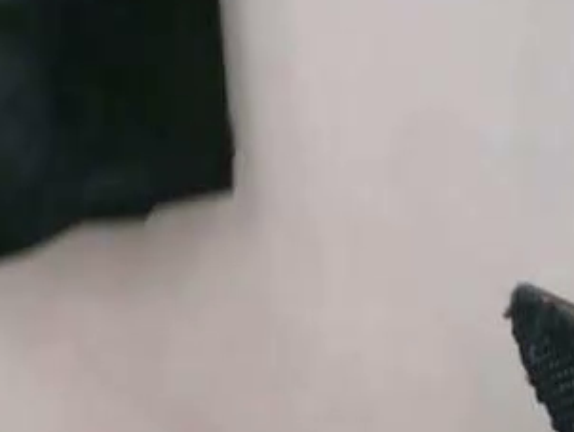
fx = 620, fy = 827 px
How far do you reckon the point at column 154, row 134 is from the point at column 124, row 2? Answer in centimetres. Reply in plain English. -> The distance is about 6.2 cm.
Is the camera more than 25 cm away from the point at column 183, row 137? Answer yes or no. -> Yes
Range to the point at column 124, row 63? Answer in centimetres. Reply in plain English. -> 34.8 cm from the camera.
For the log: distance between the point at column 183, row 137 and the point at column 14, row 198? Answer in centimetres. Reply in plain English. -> Somewhere around 10.7 cm.
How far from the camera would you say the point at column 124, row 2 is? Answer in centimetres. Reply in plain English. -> It's 33.4 cm away.
